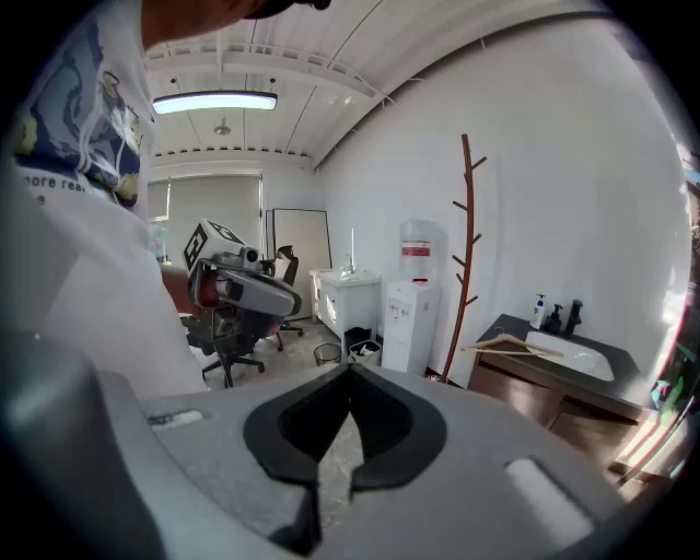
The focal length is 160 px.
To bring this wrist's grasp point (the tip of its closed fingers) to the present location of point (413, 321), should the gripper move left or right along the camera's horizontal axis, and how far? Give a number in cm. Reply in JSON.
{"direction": "right", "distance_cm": 42.9}

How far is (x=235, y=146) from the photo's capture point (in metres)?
1.997

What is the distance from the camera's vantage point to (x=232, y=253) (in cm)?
19.6

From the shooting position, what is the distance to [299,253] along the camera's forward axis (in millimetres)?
2626

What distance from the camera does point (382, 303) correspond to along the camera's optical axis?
178.4 cm

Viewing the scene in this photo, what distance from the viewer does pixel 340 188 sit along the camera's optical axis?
7.580 feet

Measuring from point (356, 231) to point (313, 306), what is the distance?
1230 mm

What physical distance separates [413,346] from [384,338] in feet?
0.931

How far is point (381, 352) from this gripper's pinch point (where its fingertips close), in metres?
1.483

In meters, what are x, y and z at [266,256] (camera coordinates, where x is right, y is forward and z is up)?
(-1.489, 2.683, 0.433)

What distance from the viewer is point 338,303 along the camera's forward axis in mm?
1680

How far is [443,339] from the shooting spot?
1163 millimetres

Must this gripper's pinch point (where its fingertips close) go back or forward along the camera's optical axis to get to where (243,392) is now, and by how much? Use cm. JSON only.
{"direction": "back", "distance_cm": 4.6}

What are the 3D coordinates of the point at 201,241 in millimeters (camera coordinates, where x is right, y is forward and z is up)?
(-178, 154, 48)

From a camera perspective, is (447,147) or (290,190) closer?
(447,147)

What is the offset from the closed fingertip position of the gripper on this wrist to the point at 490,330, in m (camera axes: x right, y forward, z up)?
(0.653, 0.514, -0.178)

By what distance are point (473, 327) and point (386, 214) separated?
4.126ft

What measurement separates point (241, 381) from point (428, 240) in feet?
6.293

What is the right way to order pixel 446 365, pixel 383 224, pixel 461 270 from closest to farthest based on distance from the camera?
pixel 446 365
pixel 461 270
pixel 383 224

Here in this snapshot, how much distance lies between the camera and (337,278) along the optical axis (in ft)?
5.971

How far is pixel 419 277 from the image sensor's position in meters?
1.131

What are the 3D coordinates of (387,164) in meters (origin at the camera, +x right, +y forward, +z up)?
(0.366, 1.459, 1.188)

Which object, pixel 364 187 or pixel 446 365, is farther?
pixel 364 187

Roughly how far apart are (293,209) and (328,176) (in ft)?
2.785

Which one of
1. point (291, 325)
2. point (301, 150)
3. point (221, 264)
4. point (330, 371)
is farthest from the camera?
point (301, 150)

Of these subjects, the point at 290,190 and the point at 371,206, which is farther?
the point at 290,190

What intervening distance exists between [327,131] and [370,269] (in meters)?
2.278
